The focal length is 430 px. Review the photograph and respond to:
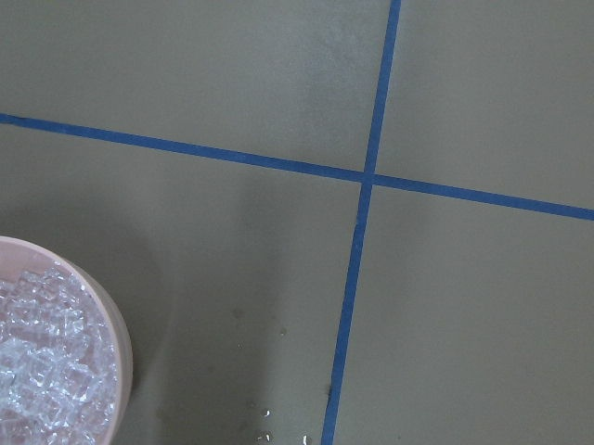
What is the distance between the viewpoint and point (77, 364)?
1.108ft

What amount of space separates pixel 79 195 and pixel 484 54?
1.337 ft

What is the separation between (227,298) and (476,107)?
294 mm

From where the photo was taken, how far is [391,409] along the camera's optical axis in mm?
372

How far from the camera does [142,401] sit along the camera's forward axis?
373mm

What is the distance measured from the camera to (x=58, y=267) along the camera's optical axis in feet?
1.15

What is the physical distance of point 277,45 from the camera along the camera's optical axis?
1.370 ft

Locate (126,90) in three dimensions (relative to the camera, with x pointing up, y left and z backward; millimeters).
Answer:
(126, 165, -412)

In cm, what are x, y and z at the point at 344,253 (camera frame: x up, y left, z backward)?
(-3.0, -4.2, -39.0)

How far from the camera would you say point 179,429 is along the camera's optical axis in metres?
0.37

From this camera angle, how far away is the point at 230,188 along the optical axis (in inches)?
15.70

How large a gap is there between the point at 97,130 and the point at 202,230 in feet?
0.46

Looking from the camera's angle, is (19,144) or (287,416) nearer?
(287,416)

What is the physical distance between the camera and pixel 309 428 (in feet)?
1.22

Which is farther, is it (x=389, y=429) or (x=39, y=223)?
(x=39, y=223)

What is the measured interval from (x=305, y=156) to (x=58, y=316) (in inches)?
9.85

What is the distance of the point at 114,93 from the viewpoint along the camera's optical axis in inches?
16.21

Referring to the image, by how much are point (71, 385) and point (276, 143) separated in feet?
0.87

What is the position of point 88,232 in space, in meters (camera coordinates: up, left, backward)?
(-0.010, 0.192, -0.394)

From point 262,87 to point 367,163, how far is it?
12.4 centimetres

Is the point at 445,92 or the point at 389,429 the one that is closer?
the point at 389,429
